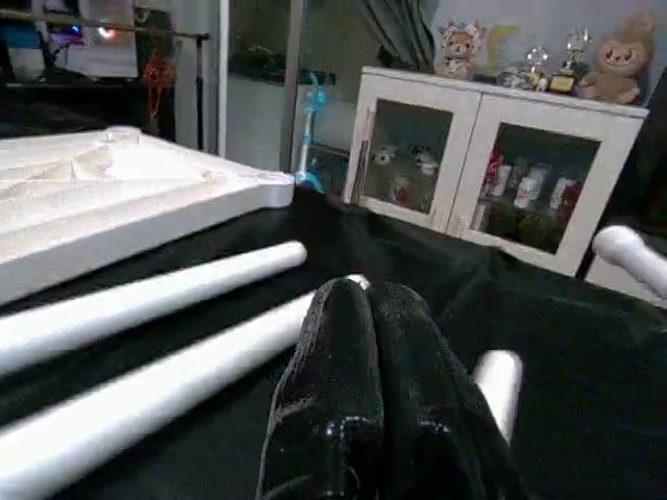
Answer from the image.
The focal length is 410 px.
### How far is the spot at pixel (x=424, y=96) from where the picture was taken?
116.3cm

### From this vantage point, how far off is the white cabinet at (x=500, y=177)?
116.1cm

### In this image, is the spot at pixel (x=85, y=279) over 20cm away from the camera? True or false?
True

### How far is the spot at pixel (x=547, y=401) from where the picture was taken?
30.7cm

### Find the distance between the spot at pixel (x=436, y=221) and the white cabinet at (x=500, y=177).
22.4cm

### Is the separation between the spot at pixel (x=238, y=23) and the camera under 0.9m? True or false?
False

